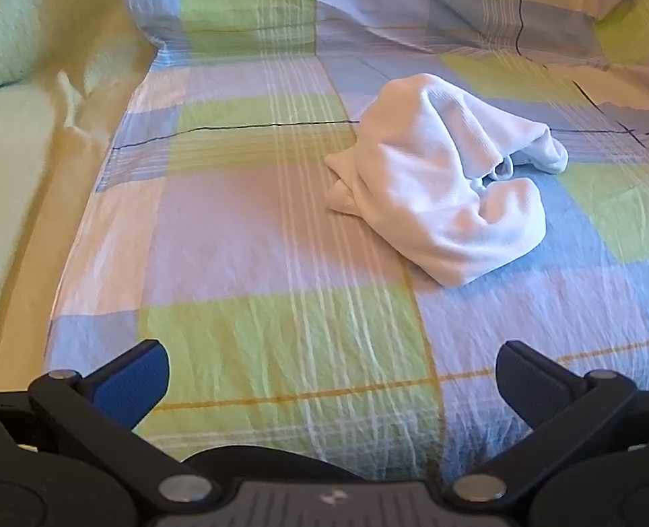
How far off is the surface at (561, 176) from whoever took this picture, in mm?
419
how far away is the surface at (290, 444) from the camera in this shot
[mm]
254
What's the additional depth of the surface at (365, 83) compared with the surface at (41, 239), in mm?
182
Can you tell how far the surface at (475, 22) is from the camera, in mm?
657
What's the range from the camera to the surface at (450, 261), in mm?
307
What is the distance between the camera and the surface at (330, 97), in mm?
520
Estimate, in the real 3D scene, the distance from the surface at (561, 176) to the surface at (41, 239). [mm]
461
